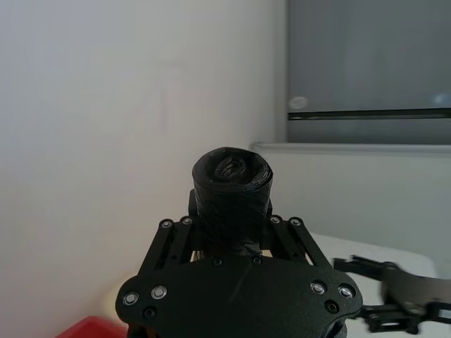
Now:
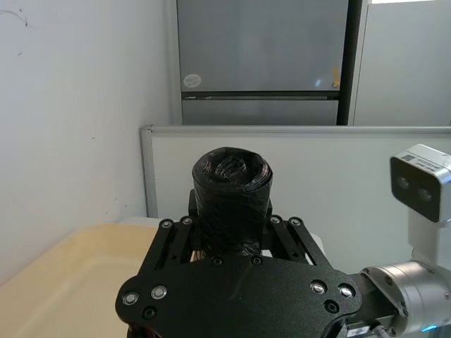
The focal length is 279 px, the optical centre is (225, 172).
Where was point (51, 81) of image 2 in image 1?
[194, 107]
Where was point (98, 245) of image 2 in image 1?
hidden
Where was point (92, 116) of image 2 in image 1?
[218, 134]
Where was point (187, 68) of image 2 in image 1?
[293, 91]
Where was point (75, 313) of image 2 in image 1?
hidden
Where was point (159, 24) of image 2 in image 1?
[271, 55]
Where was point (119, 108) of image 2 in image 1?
[237, 128]
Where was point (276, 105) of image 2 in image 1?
[385, 124]
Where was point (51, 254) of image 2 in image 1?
hidden
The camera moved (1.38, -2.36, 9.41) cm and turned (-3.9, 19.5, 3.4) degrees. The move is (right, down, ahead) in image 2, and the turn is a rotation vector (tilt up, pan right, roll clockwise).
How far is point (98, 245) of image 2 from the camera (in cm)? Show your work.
Same point in image 1: hidden, so can't triangulate
Depth ≈ 54.6 cm
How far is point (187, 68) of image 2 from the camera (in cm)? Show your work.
Same point in image 1: (293, 91)
Lens distortion: small
With the camera's turn undone = (293, 91) rotated by (3.9, -19.5, -3.4) degrees = (192, 71)
Parallax in x = 192 - 187 = 5 px, too small to triangulate
Depth ≈ 107.3 cm
